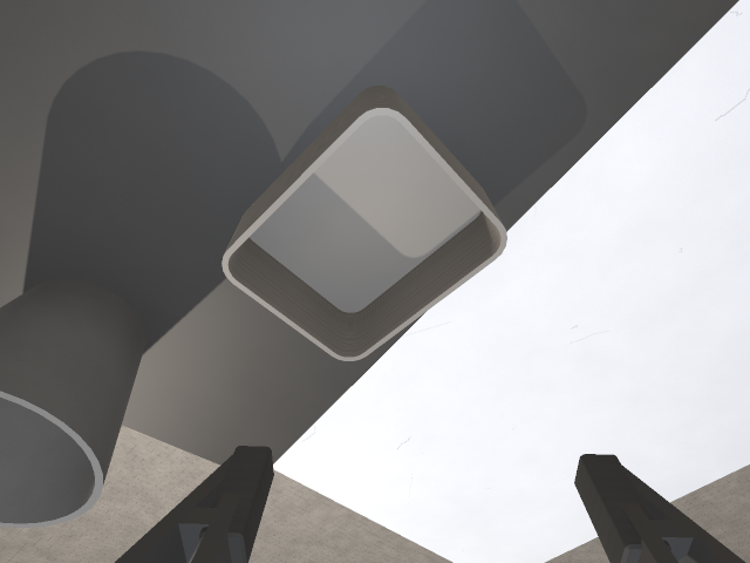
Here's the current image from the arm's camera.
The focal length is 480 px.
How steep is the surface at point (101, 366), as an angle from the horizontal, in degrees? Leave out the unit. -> 81
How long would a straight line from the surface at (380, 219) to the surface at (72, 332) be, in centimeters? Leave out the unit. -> 13.4
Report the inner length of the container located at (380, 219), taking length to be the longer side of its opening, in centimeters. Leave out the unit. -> 8.6
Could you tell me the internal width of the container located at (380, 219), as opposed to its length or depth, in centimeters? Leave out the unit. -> 6.9
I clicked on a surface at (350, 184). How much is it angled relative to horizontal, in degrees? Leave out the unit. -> 0
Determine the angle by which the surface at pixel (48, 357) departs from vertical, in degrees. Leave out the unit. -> 9
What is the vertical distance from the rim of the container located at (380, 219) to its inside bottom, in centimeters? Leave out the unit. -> 3.2
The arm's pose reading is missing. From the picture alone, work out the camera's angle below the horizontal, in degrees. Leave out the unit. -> 57
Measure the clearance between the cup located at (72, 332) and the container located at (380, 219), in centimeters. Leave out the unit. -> 6.5
